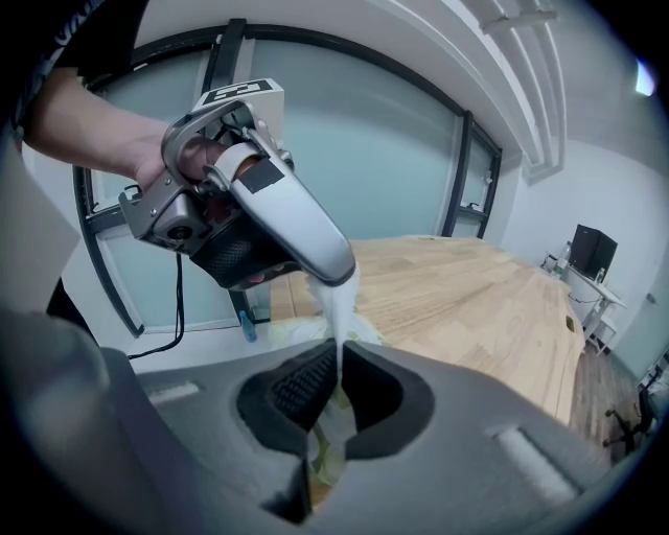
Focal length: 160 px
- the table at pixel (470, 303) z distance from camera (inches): 10.9
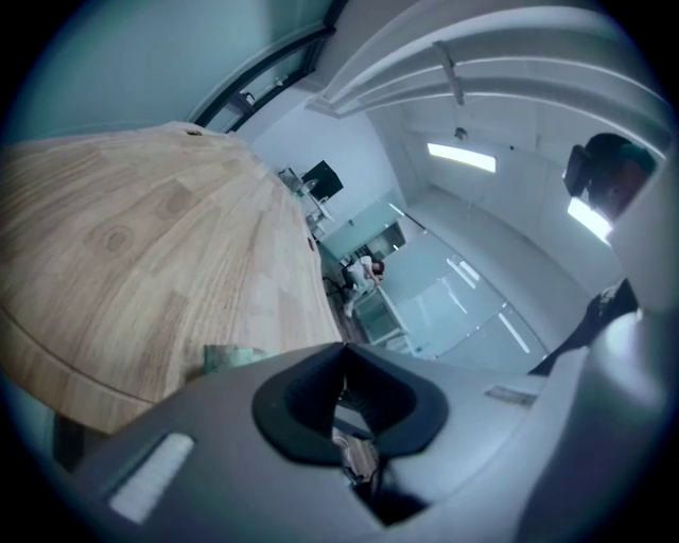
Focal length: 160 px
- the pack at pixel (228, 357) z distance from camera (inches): 4.6
